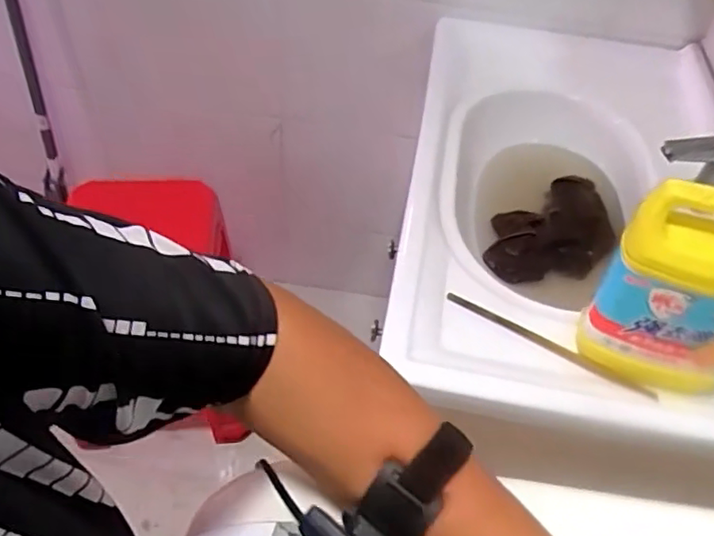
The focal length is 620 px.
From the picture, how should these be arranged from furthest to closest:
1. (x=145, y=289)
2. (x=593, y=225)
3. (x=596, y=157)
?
(x=596, y=157), (x=593, y=225), (x=145, y=289)

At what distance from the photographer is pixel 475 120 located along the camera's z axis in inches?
43.26

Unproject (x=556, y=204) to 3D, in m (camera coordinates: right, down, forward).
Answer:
(0.326, -0.103, 1.011)

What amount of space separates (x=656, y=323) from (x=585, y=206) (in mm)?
423

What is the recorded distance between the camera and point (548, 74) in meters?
1.190

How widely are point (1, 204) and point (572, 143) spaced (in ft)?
3.231

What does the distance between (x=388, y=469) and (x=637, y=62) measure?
1.113 m

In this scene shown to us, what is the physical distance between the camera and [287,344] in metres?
0.341

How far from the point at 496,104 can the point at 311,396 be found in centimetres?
87.8

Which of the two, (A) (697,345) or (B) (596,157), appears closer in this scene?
(A) (697,345)

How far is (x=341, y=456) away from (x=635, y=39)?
1203mm

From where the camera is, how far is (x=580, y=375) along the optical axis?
2.155ft

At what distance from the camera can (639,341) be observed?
0.614 m

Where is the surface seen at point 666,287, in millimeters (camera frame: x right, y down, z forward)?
(283, 18, 567)

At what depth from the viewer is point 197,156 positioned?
1.792 m

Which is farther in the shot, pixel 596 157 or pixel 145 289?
pixel 596 157

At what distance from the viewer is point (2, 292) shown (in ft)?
0.752

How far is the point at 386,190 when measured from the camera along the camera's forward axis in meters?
1.618

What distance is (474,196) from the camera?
1.130 m

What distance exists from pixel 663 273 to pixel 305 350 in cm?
37.4

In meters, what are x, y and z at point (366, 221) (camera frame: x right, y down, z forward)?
(0.027, -0.128, 1.704)

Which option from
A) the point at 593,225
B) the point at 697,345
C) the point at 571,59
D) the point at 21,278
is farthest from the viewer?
the point at 571,59
